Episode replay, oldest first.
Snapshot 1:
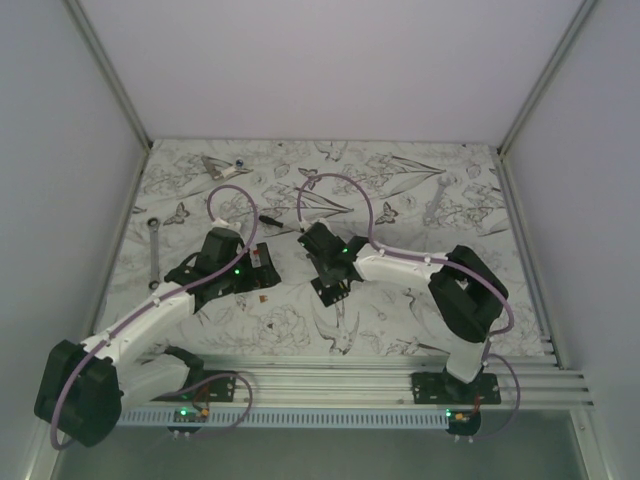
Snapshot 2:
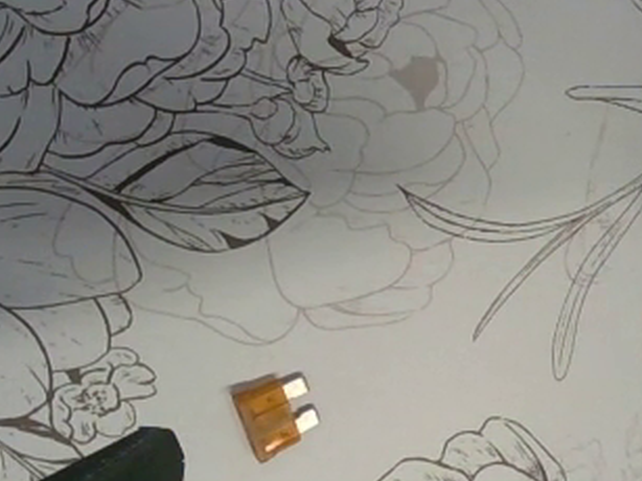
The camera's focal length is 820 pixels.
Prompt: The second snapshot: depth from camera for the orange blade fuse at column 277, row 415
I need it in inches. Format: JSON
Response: {"result_in": 8.2}

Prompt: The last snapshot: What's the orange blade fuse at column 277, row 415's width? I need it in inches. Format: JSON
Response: {"result_in": 0.7}

